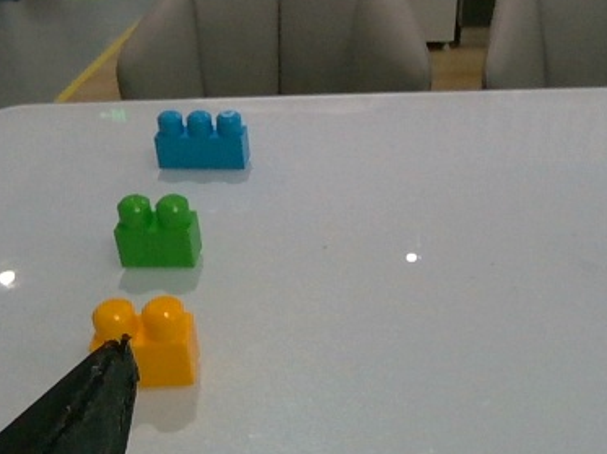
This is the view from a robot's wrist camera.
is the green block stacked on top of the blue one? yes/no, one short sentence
No, the green block sits on the table by itself.
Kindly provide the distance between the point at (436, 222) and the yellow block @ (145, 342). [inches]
Estimated: 11.8 in.
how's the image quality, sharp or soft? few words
A bit soft and low-res
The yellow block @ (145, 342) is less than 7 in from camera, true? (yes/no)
No.
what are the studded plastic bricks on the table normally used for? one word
Building
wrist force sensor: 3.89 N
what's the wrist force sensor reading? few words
3.89 N
